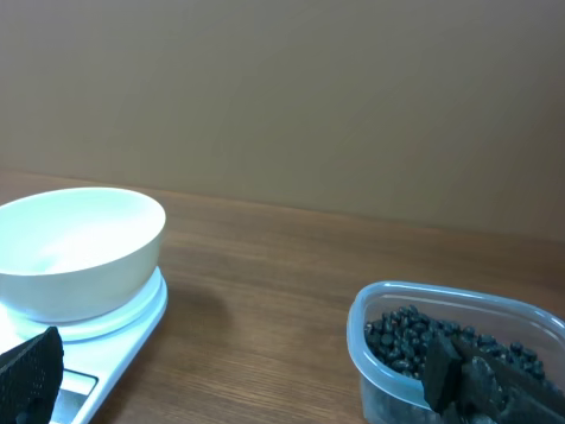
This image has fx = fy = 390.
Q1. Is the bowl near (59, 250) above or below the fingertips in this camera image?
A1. above

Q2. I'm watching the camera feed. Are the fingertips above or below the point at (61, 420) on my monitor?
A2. above

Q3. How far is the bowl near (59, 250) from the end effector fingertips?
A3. 36.9 cm

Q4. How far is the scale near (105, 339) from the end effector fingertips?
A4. 26.9 cm

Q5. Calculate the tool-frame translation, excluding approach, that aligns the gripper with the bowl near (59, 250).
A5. left 20.3 cm / down 13.2 cm

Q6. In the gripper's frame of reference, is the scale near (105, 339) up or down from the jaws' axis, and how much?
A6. down 16.0 cm

